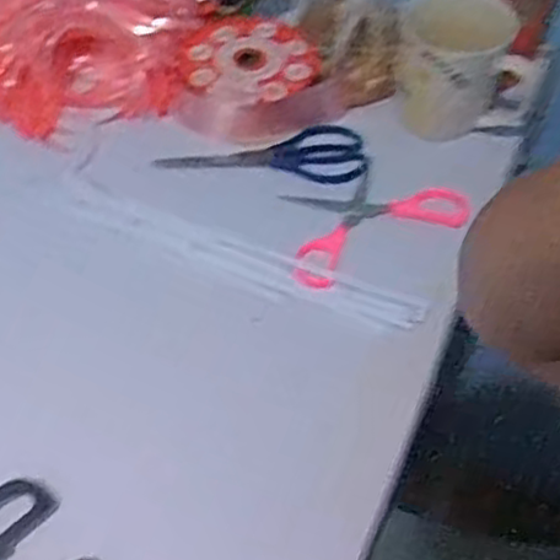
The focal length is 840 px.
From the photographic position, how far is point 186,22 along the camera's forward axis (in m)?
0.746

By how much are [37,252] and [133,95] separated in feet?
0.559

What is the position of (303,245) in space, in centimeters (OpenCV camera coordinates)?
(1.7, -2.5, 66.5)

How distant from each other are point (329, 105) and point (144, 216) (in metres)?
0.192

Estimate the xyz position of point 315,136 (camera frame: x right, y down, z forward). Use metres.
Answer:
(0.027, -0.115, 0.731)

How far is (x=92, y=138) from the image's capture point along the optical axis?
723 mm

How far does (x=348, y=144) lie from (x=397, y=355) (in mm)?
192

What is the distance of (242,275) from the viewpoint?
64.5 cm

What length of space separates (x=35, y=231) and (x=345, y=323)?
0.831 feet

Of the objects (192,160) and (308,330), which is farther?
(192,160)

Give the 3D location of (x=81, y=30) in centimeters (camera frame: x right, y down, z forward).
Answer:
(-17.0, -20.9, 74.2)

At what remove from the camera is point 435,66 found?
0.676 meters

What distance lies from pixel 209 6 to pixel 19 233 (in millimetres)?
262

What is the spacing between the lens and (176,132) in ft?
2.372

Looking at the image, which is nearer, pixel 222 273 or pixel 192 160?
pixel 222 273

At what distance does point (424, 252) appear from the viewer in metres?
0.643

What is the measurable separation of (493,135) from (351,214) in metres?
0.141

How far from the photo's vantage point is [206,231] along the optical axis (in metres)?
0.668

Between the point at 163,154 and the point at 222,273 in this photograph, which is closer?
the point at 222,273

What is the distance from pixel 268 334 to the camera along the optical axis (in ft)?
2.112

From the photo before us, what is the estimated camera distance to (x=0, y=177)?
68.2 cm
